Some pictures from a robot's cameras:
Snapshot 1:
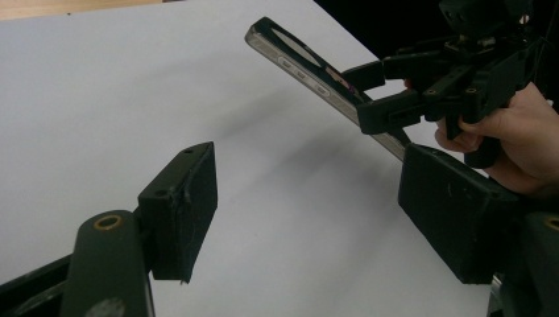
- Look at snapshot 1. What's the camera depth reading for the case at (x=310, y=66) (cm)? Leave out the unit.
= 20.1
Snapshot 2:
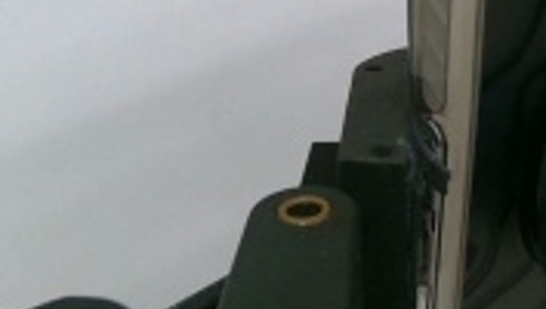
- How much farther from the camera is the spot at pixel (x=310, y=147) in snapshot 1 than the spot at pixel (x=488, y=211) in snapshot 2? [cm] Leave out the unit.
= 22.6
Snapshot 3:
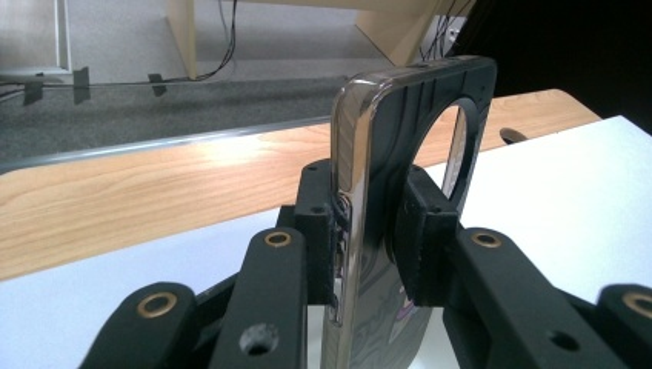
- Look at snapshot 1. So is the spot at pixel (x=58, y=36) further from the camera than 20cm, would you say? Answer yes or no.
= Yes.
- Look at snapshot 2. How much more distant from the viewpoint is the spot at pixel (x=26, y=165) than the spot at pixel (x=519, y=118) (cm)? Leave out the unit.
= 18.7
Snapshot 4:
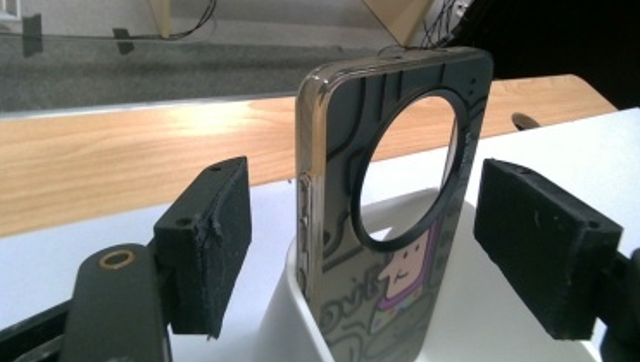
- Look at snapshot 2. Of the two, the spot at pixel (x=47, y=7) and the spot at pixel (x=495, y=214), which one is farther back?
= spot at pixel (x=47, y=7)
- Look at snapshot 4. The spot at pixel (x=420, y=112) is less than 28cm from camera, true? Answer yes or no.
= No.
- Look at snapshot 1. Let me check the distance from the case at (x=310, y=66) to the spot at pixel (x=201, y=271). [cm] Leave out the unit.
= 16.4
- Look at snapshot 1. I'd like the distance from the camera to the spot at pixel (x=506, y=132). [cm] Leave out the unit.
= 20.8
